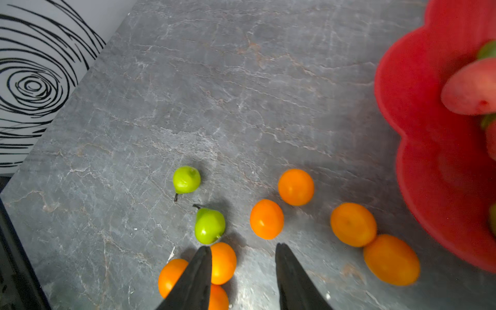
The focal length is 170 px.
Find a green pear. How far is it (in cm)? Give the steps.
Position in the image: (210, 222)
Endpoints: (195, 224), (225, 223)
Size in pixels = sqrt((225 - 195)^2 + (224 - 223)^2) = 30 px
Real size: about 2.9 cm
Distance from the camera = focal length * real size / size in pixels = 170 * 2.9 / 30 = 16.4 cm
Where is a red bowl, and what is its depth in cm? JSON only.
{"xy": [445, 166], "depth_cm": 15.0}
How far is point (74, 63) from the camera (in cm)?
34.8
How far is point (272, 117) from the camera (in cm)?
20.4
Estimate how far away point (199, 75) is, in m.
0.245
